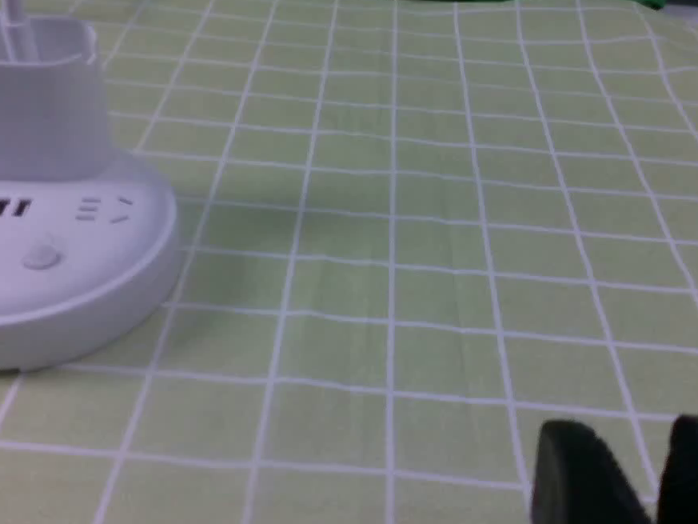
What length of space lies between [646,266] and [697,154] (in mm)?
133

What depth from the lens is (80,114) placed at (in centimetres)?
31.7

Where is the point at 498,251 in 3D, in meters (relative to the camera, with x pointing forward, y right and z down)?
(0.368, 0.076, -0.005)

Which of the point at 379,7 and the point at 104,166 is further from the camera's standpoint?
the point at 379,7

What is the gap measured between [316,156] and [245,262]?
0.339ft

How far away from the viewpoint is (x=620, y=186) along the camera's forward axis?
1.387 ft

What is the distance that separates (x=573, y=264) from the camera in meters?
0.364

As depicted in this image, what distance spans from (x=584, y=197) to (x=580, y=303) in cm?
9.3

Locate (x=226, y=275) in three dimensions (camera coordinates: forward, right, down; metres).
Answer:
(0.339, -0.057, 0.006)

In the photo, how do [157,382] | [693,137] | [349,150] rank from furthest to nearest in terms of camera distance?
[693,137] > [349,150] > [157,382]

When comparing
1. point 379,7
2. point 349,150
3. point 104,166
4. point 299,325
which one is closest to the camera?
point 299,325

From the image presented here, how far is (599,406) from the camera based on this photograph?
0.964 feet

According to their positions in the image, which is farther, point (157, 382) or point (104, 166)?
point (104, 166)

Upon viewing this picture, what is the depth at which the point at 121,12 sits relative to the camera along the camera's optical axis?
0.560 meters

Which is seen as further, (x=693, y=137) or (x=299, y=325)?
(x=693, y=137)

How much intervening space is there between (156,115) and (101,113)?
0.400 feet

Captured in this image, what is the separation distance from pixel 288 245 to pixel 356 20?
291mm

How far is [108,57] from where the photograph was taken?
0.503 m

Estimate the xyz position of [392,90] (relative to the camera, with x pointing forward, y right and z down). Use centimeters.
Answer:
(49.6, 2.9, -11.6)

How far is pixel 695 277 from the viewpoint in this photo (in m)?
0.362

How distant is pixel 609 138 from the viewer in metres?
0.464

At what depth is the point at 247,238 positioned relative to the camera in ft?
1.187

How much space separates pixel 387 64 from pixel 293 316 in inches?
10.61
